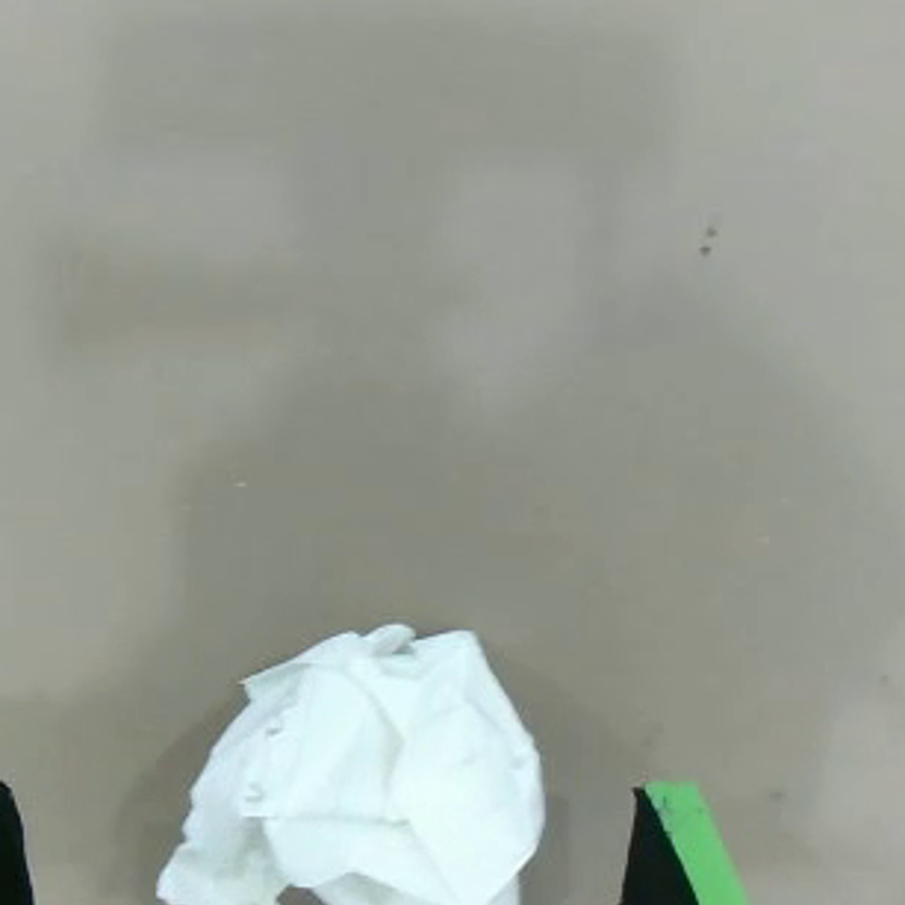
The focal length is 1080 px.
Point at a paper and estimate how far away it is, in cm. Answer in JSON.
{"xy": [375, 779], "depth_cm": 12.6}
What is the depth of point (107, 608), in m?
0.156
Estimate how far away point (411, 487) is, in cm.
15.1
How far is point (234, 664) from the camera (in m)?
0.157
